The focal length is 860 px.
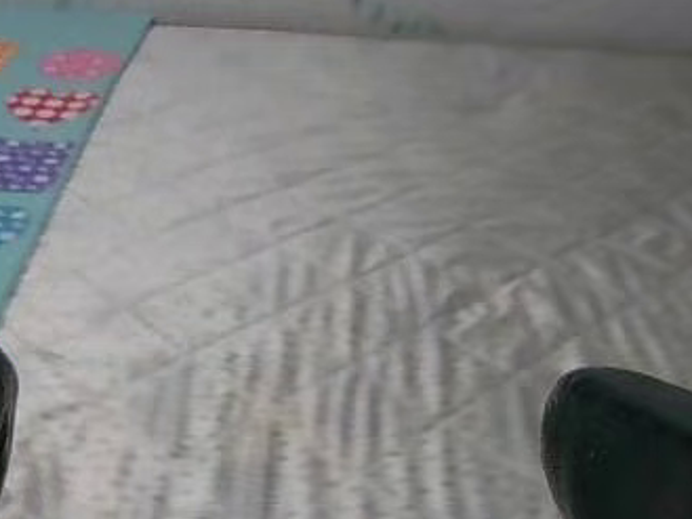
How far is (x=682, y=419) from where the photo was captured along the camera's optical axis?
86 mm

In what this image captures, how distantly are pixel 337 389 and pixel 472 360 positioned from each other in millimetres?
131

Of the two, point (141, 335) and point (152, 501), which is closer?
point (152, 501)

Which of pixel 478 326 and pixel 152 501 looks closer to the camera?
pixel 152 501

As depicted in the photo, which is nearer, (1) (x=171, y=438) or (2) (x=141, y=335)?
(1) (x=171, y=438)

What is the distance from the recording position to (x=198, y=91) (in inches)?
49.71

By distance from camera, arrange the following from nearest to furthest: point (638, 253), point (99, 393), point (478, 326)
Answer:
point (99, 393)
point (478, 326)
point (638, 253)

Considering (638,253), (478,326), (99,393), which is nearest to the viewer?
(99,393)

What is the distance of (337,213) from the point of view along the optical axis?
0.985 metres

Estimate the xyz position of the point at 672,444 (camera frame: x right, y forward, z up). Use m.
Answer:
(0.030, 0.083, -0.017)

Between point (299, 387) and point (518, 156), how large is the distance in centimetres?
57.6

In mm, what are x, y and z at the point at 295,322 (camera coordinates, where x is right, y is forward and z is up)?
(-47, 794, -59)

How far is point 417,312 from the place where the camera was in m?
0.832

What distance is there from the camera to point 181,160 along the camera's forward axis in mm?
1067

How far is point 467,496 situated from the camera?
24.81 inches

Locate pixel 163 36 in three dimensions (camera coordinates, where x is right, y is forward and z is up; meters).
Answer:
(-0.309, 1.451, 0.373)

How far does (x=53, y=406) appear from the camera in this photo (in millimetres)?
663

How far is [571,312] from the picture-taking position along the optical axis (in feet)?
2.825

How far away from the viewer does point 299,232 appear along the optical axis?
0.939 metres

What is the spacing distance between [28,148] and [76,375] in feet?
1.491

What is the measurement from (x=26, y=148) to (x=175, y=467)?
58.6 cm

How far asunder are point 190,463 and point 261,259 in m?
0.300

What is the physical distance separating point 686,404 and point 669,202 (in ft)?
3.499
